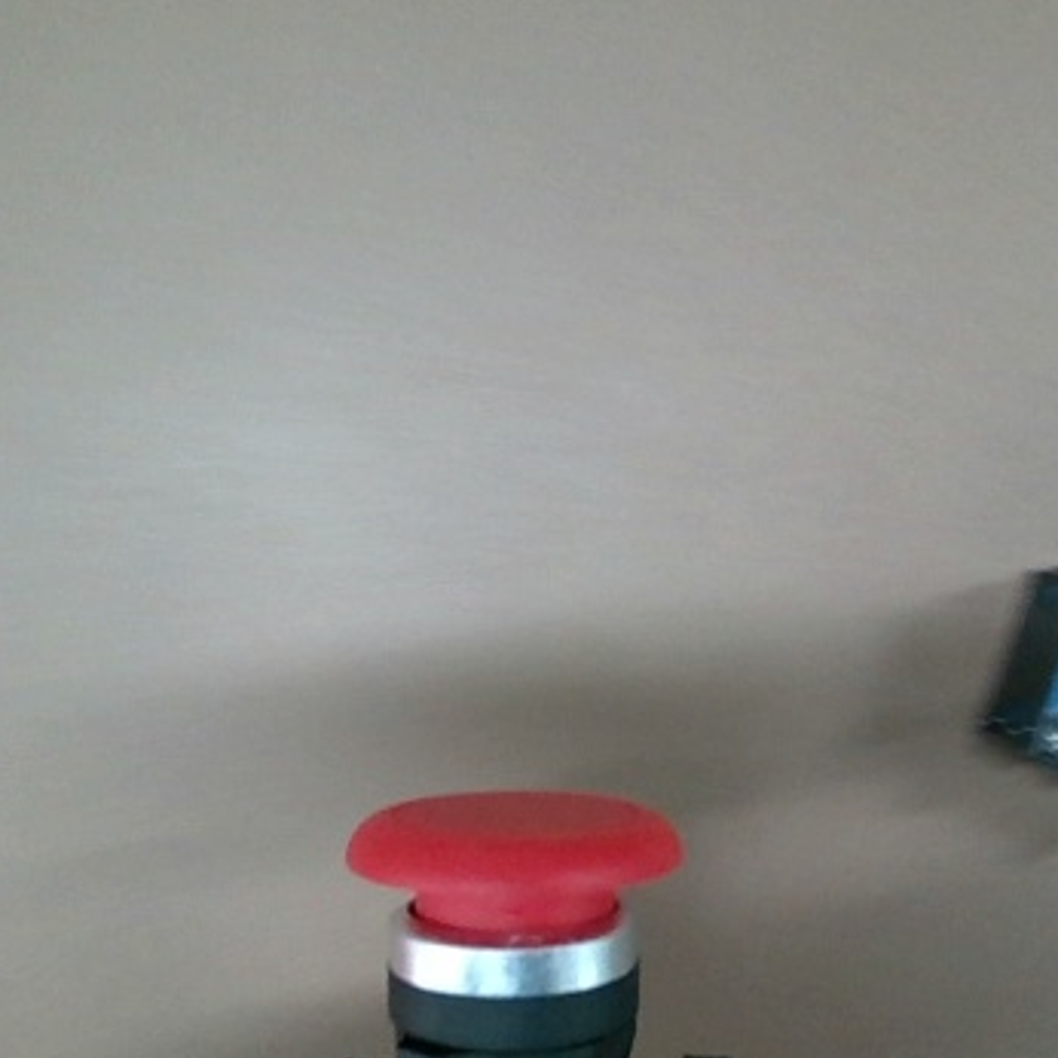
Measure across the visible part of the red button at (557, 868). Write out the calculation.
True span ≈ 4.0 cm
Endpoints: (353, 868), (674, 868)
Apparent span = 674 - 353 = 321 px
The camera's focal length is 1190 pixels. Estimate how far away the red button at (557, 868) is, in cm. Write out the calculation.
Depth = focal length * true span / apparent span = 1190 * 4.0 / 321 = 14.8 cm
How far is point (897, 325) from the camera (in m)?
0.214
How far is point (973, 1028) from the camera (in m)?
0.226
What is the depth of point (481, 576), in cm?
21.2
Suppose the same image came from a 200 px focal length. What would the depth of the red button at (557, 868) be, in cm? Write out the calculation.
Depth = focal length * true span / apparent span = 200 * 4.0 / 321 = 2.5 cm
